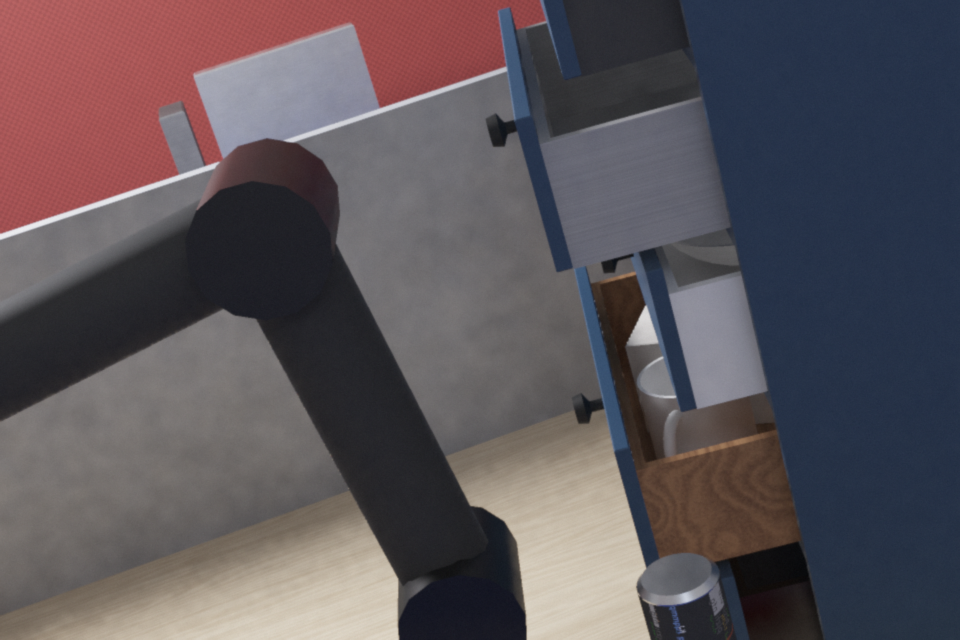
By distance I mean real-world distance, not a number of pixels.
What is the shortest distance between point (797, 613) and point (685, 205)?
1.143 ft

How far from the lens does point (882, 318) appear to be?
101.7 cm

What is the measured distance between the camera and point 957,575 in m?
1.099

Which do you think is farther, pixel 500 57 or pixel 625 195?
pixel 500 57

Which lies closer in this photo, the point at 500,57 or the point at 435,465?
the point at 435,465

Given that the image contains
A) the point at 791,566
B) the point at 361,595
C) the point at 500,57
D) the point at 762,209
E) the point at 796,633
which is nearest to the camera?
the point at 762,209

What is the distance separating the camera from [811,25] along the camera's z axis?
93.8cm

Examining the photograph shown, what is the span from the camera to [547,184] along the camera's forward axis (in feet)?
3.272

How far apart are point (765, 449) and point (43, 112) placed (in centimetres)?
314.4

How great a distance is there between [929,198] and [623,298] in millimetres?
484

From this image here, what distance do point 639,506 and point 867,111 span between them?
0.335m

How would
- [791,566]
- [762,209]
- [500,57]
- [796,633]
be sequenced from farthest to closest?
[500,57]
[791,566]
[796,633]
[762,209]

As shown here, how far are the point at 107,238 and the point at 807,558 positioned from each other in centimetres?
82.7

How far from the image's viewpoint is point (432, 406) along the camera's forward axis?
5.553ft

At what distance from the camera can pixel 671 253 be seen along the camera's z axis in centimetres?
134.3

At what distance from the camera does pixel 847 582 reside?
110.0cm

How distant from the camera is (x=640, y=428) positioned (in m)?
1.335

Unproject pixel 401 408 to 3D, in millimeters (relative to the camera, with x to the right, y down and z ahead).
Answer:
(-53, 60, 997)

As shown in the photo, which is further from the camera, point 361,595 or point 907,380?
point 361,595

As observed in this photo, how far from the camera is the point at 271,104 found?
330.3cm

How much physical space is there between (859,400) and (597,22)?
328 millimetres

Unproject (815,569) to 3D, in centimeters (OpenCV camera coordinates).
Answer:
(25.0, 18.6, 109.5)

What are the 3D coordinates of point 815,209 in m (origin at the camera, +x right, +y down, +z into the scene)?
(0.225, -0.074, 0.986)
